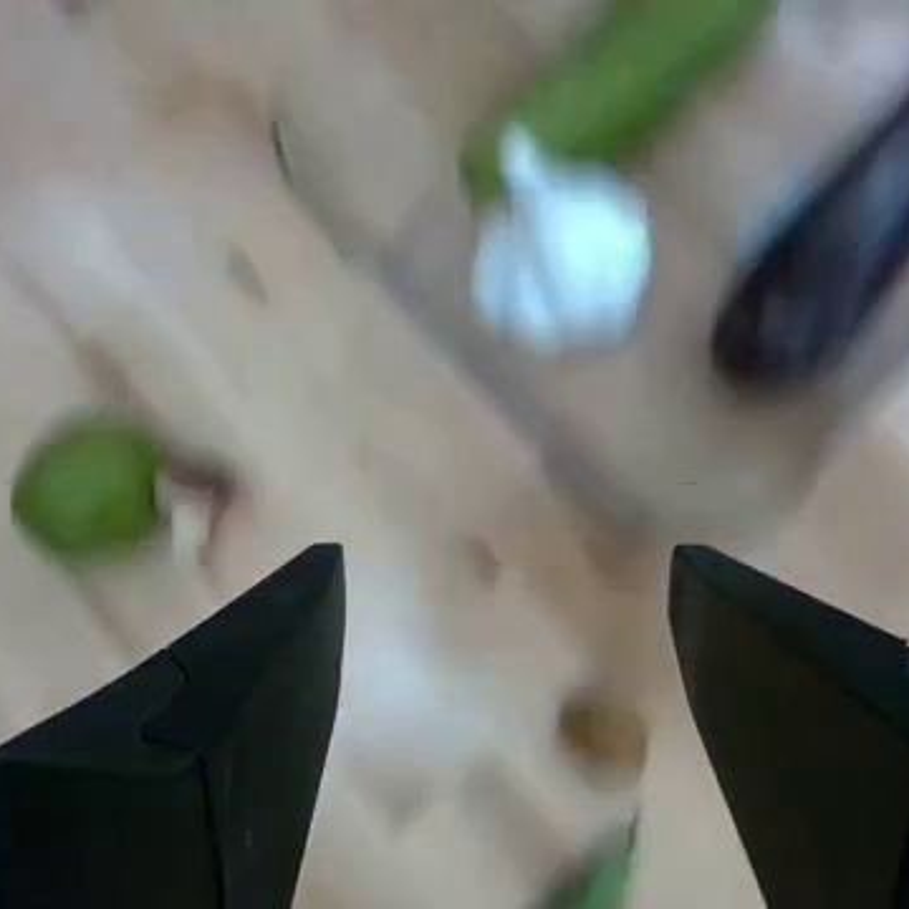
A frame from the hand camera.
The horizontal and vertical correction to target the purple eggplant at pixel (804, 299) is 10.1 cm to the right and 1.0 cm up.
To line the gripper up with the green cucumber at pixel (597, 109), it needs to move 3.8 cm to the right.
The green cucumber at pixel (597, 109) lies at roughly 27.2 cm from the camera.
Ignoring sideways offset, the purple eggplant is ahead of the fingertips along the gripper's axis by 16.4 cm.
